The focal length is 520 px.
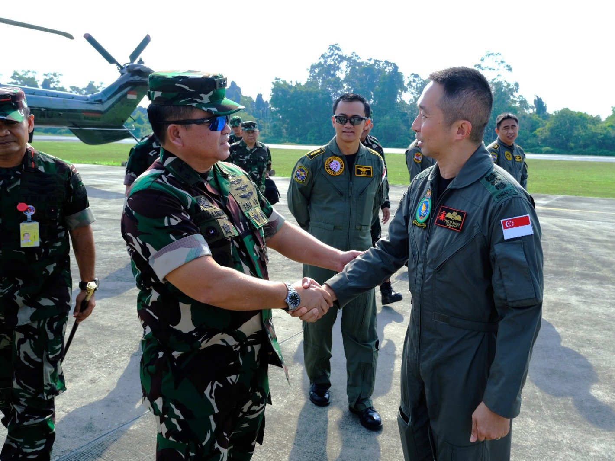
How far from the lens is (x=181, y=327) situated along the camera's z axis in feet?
7.13

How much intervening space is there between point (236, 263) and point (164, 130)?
2.10 ft

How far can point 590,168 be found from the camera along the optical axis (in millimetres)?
34377

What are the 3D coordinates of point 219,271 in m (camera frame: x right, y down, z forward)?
(-0.34, 0.16, 2.06)

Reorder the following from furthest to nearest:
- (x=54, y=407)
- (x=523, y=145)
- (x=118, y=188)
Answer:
1. (x=523, y=145)
2. (x=118, y=188)
3. (x=54, y=407)

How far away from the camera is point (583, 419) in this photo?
3.67 m

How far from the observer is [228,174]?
256 centimetres

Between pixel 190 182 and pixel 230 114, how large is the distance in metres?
0.34

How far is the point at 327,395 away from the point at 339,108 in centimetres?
224

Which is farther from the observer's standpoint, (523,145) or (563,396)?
(523,145)

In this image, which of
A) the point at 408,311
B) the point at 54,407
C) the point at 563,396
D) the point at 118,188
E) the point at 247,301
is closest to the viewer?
the point at 247,301

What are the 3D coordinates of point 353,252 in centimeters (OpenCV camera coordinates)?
(27, 13, 309)

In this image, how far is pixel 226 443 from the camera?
2278mm

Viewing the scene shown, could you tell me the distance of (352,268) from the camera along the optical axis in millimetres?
2732

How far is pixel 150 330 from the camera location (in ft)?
7.34

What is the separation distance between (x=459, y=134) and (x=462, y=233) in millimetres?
448

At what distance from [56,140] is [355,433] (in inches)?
2549

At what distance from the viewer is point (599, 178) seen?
26.0 meters

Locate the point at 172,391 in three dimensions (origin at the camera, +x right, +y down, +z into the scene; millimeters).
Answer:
(-556, 664, 2173)

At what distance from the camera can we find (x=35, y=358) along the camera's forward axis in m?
2.95

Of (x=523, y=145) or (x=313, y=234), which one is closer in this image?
(x=313, y=234)

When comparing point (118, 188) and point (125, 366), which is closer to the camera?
point (125, 366)

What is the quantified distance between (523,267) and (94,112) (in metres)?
23.1
